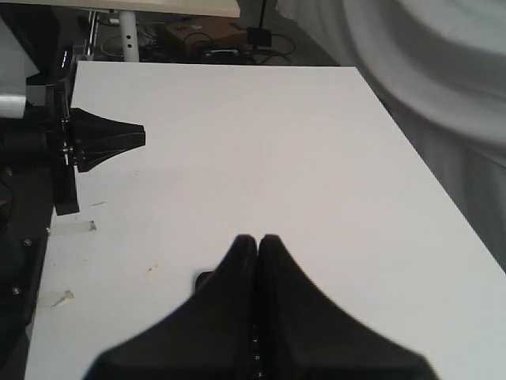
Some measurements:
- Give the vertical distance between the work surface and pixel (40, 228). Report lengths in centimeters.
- Its height is 1.5 cm.
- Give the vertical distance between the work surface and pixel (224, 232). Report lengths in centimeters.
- Its height is 0.0 cm.
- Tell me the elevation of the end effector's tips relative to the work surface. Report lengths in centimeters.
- The drop is 39.6 cm.
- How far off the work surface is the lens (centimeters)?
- It's 50.4 cm up.
